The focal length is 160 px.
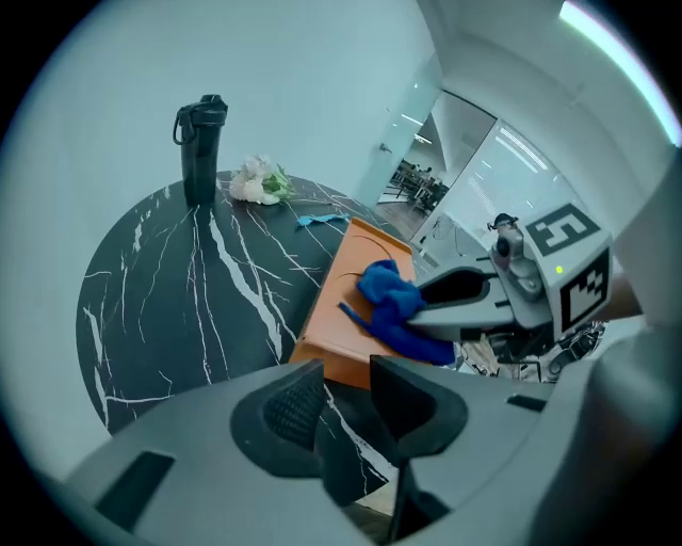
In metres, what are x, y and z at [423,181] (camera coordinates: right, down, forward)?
(2.095, -2.484, 3.618)

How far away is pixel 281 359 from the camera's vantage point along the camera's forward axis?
0.162 meters

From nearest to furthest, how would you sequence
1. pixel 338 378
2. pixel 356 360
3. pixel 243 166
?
pixel 356 360, pixel 338 378, pixel 243 166

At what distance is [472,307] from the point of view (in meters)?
0.114

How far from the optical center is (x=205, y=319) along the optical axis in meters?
0.150

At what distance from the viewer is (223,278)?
0.192 metres

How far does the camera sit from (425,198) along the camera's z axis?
147.85 inches

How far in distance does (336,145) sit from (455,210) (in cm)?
197.2

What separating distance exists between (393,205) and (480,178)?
224.7 cm

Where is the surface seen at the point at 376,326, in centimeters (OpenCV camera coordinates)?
(3.1, 4.7, 14.5)

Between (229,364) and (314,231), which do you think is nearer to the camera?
(229,364)

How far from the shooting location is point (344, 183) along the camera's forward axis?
166.4 centimetres

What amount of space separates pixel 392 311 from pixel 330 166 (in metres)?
1.615

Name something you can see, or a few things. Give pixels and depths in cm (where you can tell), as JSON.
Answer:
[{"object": "small light-blue strip", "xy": [305, 222], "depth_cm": 34.7}, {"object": "white flower", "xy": [256, 180], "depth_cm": 29.0}, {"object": "dark bottle", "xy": [198, 148]}, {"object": "cloth", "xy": [389, 303], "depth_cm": 14.3}]

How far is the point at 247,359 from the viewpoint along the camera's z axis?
147 millimetres

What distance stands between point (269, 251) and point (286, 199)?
214mm

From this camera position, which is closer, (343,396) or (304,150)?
(343,396)

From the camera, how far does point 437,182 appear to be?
3.421 meters
